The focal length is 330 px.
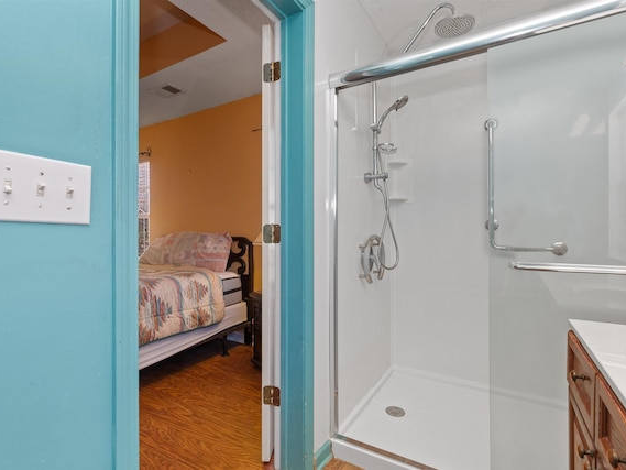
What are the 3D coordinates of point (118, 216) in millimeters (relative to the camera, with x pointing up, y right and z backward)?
(42, -434, -740)

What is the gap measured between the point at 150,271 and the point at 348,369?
6.77 feet

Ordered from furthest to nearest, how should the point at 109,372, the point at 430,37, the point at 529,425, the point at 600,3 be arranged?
the point at 430,37, the point at 529,425, the point at 600,3, the point at 109,372

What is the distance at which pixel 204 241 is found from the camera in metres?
3.37

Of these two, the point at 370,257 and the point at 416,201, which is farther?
the point at 416,201

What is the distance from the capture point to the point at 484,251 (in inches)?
86.7

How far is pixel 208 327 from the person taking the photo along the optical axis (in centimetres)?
277

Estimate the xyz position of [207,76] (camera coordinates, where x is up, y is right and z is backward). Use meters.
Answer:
(1.44, -0.96, -3.00)

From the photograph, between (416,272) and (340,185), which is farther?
(416,272)

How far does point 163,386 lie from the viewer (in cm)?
234

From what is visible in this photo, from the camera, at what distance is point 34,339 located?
625 millimetres

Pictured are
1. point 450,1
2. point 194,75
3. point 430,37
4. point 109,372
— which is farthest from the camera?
point 194,75

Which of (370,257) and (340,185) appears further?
(370,257)

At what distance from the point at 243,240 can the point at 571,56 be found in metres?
2.92

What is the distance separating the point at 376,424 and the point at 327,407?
0.37m

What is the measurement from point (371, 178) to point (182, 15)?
6.01ft

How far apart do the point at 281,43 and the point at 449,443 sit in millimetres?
2079

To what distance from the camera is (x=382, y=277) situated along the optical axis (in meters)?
2.24

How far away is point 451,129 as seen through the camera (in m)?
2.28

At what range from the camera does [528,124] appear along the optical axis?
1535mm

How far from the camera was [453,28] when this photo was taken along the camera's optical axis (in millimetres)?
1880

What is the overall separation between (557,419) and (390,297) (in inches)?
49.8

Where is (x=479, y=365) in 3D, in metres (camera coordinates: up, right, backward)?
(-0.90, 1.14, -2.20)
